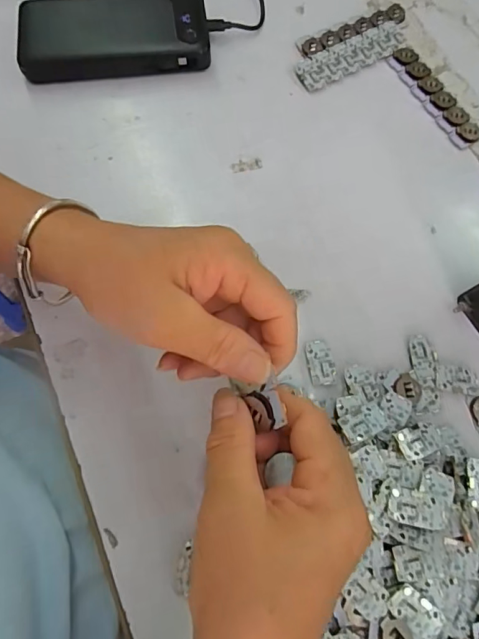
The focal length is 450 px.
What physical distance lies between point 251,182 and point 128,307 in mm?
188

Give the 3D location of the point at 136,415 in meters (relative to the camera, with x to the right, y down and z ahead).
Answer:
(-0.068, 0.061, 0.307)

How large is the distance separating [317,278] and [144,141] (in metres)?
0.18

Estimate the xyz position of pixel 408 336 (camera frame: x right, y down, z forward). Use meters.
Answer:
(0.120, 0.010, 0.321)

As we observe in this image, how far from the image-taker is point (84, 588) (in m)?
0.28

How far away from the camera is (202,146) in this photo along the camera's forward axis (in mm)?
356

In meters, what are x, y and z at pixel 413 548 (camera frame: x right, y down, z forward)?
(0.097, 0.125, 0.265)

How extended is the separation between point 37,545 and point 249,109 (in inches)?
13.44

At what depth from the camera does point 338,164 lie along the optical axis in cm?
35.6

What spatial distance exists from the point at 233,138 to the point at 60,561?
314mm

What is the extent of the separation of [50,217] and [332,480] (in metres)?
0.18

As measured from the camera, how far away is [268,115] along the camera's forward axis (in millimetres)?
365

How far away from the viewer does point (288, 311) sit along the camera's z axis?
0.21 meters

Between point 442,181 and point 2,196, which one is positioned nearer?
point 2,196

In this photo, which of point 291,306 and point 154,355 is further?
point 154,355

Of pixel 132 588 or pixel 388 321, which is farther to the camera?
pixel 388 321

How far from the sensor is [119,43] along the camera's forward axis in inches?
13.75

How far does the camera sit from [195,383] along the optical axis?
0.31 m

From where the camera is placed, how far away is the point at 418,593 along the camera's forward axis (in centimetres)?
26.2

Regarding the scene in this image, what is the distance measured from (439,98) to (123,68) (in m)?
0.27

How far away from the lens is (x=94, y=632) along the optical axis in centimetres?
29.0

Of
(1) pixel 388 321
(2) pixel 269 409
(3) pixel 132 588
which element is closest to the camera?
(2) pixel 269 409

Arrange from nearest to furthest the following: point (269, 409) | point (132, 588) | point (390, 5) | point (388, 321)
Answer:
point (269, 409) → point (132, 588) → point (388, 321) → point (390, 5)
